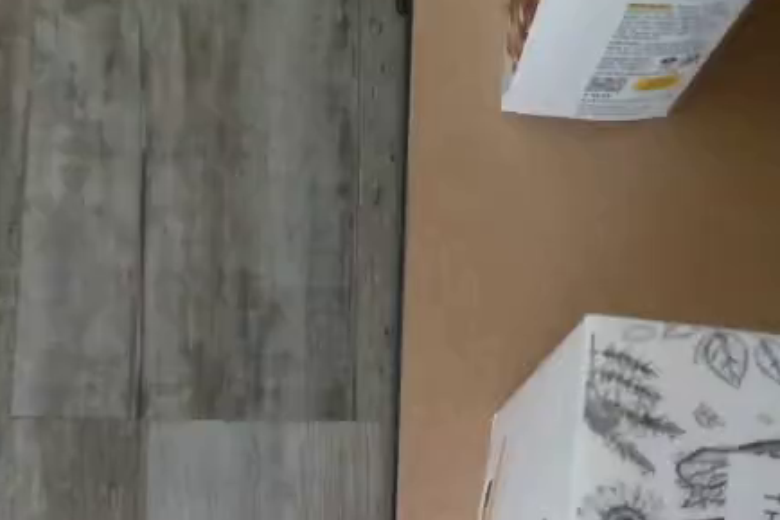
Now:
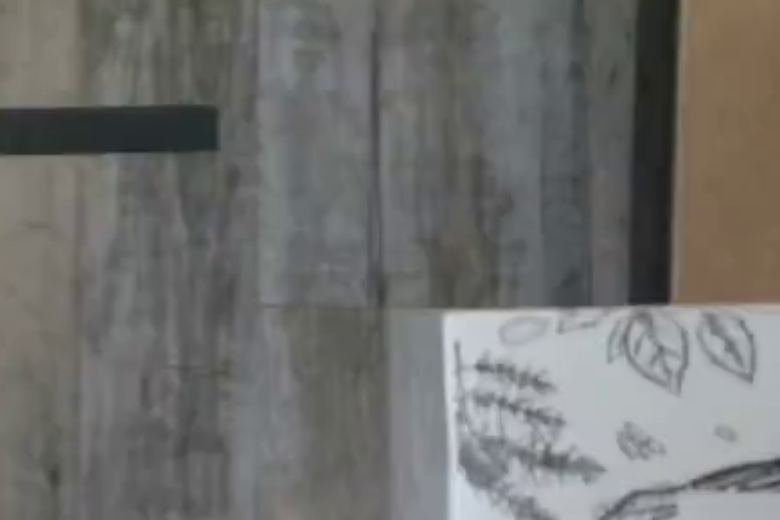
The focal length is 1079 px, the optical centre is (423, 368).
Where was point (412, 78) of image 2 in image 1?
[180, 194]
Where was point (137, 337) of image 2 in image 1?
out of view
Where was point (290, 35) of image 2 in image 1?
[59, 151]
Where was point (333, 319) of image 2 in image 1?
[89, 431]
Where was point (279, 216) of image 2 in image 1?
[38, 327]
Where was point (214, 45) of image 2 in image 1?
out of view
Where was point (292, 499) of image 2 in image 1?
out of view
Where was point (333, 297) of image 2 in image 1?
[90, 409]
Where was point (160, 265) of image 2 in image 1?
out of view
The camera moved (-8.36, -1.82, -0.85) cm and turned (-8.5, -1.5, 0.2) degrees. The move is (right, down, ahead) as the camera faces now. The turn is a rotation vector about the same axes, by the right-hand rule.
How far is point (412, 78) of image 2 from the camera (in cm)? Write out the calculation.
Same point in image 1: (180, 194)
Lens distortion: small
Corrected for the turn = (180, 194) rotated by (8.5, 1.5, -0.2) degrees = (201, 27)
Parallax in x = 201 - 412 = -211 px
Pixels from centre = 201 - 423 = -222 px
Depth = (focal length * move right - pixels from centre * move ahead) / parallax = (1079 * (-8.36) - (-222) * (-0.85)) / (-211) = (-9020.44 - 188.7) / (-211) = -9209.14 / (-211) = 43.6 cm
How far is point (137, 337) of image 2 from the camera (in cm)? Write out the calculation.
Same point in image 1: out of view, so can't triangulate
Depth by eye ≈ 43.6 cm
